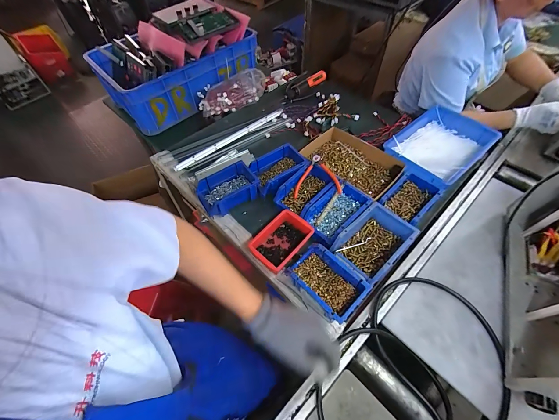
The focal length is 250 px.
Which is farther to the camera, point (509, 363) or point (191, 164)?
point (191, 164)

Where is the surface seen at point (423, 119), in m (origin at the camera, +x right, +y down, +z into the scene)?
(0.452, -0.285, 0.821)

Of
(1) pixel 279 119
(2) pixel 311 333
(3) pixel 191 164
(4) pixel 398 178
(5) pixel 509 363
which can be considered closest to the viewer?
(2) pixel 311 333

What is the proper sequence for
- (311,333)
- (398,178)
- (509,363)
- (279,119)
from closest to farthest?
(311,333) → (509,363) → (398,178) → (279,119)

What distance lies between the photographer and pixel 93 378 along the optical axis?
18.6 centimetres

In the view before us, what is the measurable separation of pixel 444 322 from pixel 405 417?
8.21 inches

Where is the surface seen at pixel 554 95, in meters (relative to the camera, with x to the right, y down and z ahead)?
(0.896, -0.374, 0.863)

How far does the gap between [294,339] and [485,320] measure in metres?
0.491

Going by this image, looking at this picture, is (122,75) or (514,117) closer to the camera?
(514,117)

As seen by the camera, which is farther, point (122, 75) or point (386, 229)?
point (122, 75)

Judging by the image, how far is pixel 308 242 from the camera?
64.6 centimetres

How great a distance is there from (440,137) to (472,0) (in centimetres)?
43.0

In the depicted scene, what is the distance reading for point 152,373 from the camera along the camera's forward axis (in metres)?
0.238

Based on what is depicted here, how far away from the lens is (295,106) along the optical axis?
38.47 inches

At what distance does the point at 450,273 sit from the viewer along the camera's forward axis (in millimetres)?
652

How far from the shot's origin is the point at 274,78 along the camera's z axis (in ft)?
3.710

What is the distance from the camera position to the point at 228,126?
35.84 inches

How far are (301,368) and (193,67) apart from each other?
3.352 feet

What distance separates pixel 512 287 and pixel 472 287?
84 millimetres

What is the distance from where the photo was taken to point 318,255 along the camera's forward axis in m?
0.614

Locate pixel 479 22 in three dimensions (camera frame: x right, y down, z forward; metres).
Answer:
(0.610, -0.574, 0.801)

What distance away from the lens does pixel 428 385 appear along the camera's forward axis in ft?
2.302

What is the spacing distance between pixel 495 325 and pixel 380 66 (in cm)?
157.1
